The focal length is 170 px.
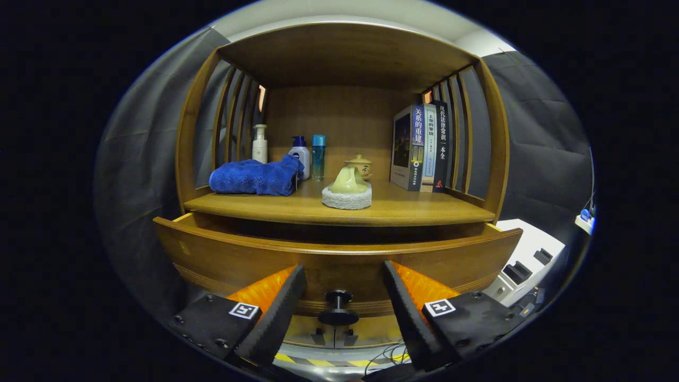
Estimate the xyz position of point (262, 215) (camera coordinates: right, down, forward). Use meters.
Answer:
(-0.108, 0.035, 0.206)

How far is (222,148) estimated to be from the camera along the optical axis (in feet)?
1.06

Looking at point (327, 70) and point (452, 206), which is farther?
point (327, 70)

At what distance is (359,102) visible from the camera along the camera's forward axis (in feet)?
1.66

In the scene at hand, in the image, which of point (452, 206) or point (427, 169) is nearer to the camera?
point (452, 206)

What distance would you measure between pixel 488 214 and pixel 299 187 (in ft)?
1.28

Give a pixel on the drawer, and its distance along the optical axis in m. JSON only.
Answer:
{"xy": [339, 258], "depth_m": 0.142}

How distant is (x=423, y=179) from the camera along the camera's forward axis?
1.227ft

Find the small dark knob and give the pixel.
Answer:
(338,306)

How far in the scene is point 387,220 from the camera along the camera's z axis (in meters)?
0.21

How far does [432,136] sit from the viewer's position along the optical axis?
34.6 centimetres

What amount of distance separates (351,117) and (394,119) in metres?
0.14

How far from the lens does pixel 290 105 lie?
0.51m

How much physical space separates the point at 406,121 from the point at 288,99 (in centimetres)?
42.2

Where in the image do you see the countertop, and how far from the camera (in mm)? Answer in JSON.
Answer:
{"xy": [339, 215], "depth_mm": 218}

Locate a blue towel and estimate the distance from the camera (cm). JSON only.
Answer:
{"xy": [255, 178], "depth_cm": 27.6}

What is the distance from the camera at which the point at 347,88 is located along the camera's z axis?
49.4 centimetres

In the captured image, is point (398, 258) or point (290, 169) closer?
point (398, 258)

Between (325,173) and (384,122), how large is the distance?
0.943ft

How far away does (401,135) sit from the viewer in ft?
1.41

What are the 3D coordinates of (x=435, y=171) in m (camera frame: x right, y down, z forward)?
(0.220, -0.058, 0.367)
